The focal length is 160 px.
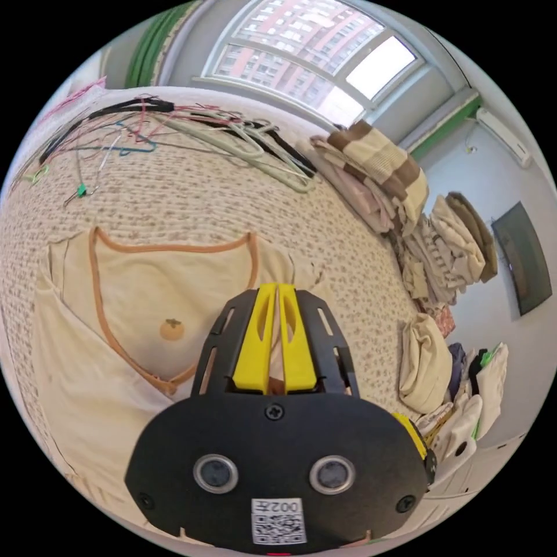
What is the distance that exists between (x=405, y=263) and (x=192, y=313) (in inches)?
22.78

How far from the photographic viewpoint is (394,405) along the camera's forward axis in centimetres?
23.6

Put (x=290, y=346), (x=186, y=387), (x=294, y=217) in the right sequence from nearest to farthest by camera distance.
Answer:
(x=290, y=346), (x=186, y=387), (x=294, y=217)

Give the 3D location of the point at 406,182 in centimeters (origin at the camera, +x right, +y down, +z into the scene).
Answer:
(35.5, -28.9, 32.9)

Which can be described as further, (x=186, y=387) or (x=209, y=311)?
(x=209, y=311)

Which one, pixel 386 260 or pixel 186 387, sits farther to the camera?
pixel 386 260

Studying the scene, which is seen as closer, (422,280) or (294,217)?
(294,217)

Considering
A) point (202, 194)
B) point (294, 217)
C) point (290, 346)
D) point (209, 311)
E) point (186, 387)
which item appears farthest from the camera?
point (294, 217)

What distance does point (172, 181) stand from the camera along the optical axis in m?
0.200

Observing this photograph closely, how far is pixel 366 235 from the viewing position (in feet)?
1.348

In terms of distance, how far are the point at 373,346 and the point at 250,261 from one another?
0.861ft

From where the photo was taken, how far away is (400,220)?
370 mm

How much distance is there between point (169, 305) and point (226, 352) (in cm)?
11.9

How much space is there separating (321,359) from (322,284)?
20.1cm

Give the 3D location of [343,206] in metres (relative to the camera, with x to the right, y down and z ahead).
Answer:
(0.173, -0.214, 0.403)

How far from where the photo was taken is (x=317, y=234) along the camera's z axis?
305 mm

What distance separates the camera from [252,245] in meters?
0.219

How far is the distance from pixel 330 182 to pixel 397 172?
19.8 cm

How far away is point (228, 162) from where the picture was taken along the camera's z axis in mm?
269

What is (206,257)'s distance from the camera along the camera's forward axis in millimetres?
185

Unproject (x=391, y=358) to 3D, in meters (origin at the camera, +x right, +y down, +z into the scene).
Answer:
(0.234, 0.155, 0.280)

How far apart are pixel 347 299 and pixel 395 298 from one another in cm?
20.5

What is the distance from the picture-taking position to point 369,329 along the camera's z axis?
27.8 centimetres
